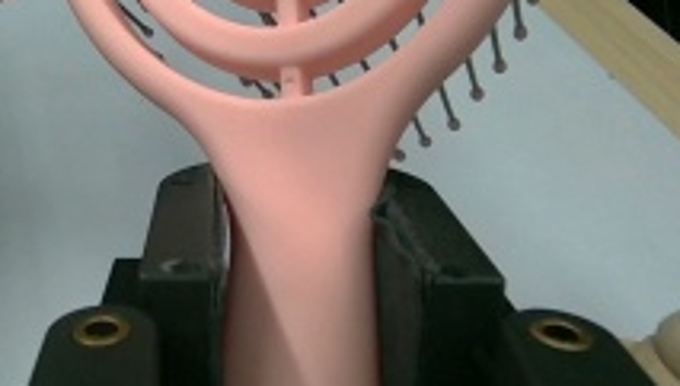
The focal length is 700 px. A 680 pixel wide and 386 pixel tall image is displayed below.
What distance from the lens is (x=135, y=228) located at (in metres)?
0.34

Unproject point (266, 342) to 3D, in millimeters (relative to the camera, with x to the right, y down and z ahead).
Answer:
(-9, 17, 80)

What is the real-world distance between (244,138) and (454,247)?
0.03 m

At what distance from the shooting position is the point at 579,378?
6.7 cm

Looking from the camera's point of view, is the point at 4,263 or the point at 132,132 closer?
the point at 4,263

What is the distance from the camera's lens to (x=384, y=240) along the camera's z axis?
8.1cm

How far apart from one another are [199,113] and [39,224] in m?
0.29

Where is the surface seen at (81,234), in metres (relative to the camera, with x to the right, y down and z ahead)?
(-0.130, 0.021, 0.334)

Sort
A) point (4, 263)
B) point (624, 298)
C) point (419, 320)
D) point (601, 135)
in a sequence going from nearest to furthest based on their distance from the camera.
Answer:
1. point (419, 320)
2. point (4, 263)
3. point (624, 298)
4. point (601, 135)

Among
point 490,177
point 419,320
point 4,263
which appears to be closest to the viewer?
point 419,320

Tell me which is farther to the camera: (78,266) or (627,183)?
(627,183)

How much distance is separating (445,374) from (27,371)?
0.26 m

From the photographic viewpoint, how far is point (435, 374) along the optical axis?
2.95 inches

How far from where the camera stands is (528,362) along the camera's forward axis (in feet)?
0.22

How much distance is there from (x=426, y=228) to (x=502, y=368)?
0.057 ft

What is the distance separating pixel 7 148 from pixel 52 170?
3.2cm

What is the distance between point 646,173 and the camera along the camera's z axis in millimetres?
418

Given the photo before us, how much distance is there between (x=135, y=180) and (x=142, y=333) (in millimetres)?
310

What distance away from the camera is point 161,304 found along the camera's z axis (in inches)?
2.72

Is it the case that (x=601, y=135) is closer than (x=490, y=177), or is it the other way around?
(x=490, y=177)

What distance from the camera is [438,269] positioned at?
73 mm

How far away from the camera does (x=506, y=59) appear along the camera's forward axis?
47.0cm

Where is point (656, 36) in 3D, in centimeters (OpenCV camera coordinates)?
(22.1, -11.3, 53.7)
